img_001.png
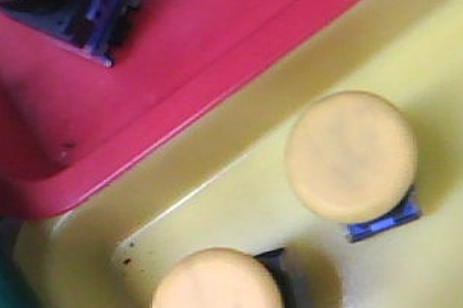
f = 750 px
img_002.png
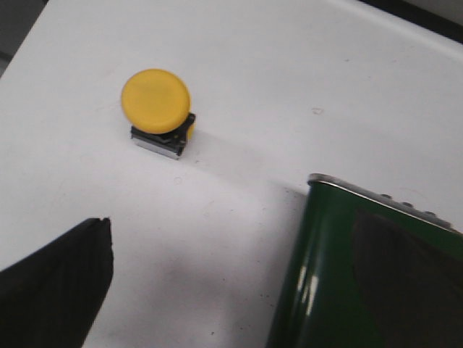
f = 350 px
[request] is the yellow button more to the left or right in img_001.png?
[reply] right
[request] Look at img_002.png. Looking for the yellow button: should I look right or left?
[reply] left
